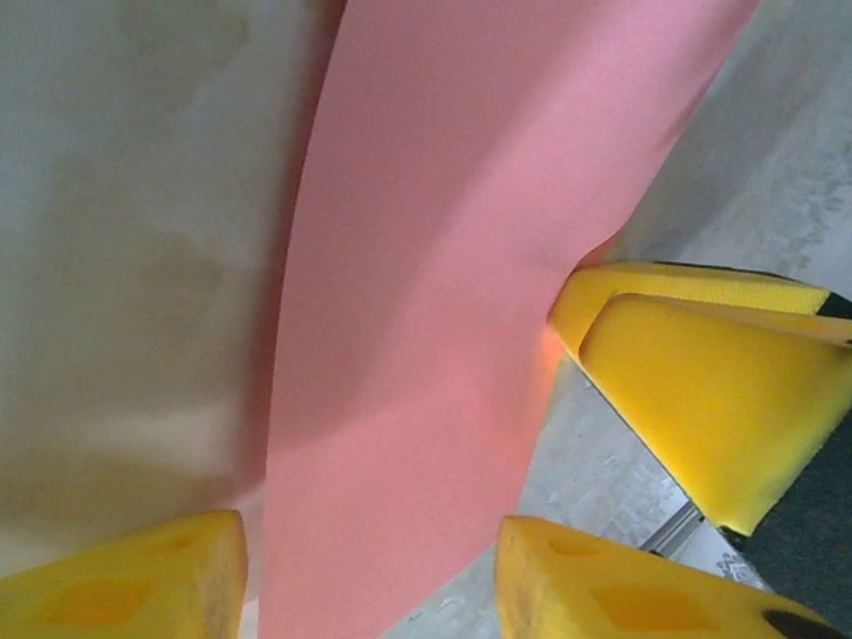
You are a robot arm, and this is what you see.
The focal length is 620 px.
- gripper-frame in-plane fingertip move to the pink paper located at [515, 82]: 21 mm to the right and 63 mm up.
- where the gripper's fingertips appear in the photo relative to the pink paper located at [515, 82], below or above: Below.
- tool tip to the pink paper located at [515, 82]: 73 mm.
